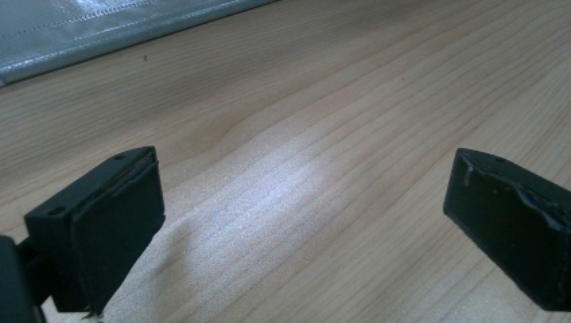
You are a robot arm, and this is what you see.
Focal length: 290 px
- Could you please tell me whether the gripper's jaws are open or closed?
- Open
- Are the camera and the surface at 498,210 separated by more than 60 mm?
- yes
- What's the range from the camera to the wooden table seen at 337,101?
- 161 mm
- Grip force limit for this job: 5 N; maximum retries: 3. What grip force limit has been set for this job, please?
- 5 N
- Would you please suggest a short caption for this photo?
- Black gripper jaws over a wood-grain surface
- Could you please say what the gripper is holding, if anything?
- Nothing
- Which is farther out, the surface at 239,294 or the surface at 156,34?
- the surface at 156,34
- What is the depth value of the surface at 22,224?
- 109 mm
